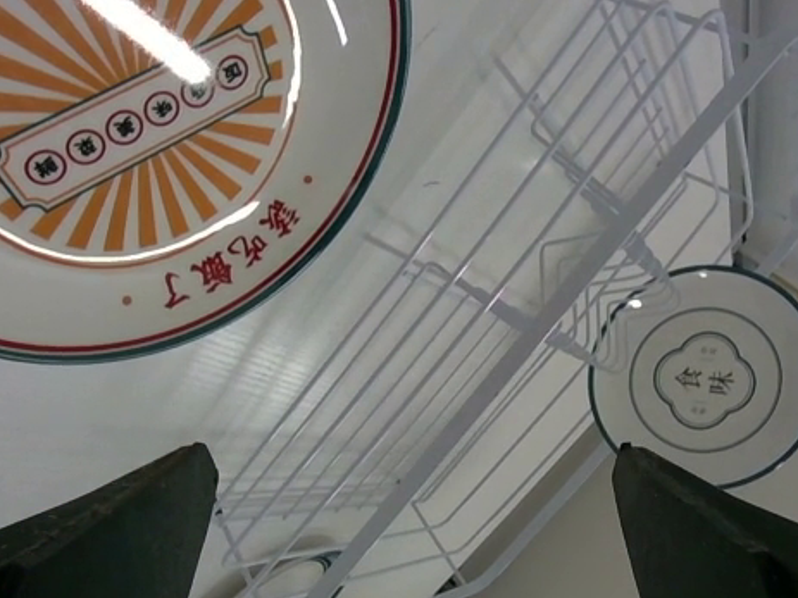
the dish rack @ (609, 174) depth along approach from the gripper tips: 33.9 cm
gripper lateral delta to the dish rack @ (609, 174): right 13.1 cm
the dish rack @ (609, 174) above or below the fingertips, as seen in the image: above
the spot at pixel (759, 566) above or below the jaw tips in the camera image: below
